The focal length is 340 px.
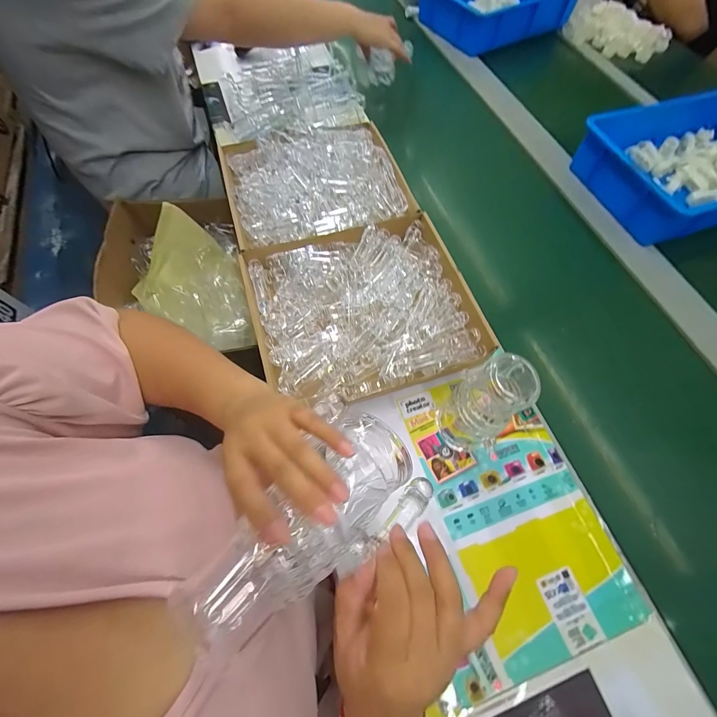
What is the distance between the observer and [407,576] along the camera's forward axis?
21.1 cm

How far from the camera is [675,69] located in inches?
37.27

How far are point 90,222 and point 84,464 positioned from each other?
2015 mm

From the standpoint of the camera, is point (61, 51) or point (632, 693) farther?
point (61, 51)

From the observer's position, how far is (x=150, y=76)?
2.097 feet

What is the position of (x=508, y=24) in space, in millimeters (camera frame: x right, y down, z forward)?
(405, -904, 910)

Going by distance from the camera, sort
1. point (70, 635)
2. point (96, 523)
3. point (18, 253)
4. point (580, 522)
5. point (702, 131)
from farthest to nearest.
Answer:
point (18, 253) > point (702, 131) > point (580, 522) > point (96, 523) > point (70, 635)

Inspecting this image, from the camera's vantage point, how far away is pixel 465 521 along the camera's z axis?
16.48 inches

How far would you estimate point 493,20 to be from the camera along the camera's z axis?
895mm

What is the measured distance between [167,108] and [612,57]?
119.7 cm

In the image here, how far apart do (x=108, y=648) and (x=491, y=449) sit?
0.419m

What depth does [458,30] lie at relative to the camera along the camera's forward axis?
0.965 m

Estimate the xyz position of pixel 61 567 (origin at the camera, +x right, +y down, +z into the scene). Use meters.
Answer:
(-0.163, 0.115, 0.185)

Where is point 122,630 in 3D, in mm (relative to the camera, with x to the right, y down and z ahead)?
(-133, 154, 190)

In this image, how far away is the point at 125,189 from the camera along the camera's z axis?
79.7 cm

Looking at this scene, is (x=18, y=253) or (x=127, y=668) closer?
(x=127, y=668)

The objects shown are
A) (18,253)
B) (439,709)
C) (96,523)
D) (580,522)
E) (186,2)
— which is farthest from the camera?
(18,253)

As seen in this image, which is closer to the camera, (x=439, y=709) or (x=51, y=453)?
(x=51, y=453)

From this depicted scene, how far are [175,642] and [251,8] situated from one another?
0.854m

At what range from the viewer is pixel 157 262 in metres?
0.783

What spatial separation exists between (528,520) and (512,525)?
2.2 cm

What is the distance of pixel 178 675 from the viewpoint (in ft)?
0.648

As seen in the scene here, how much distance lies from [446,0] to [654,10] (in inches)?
26.46
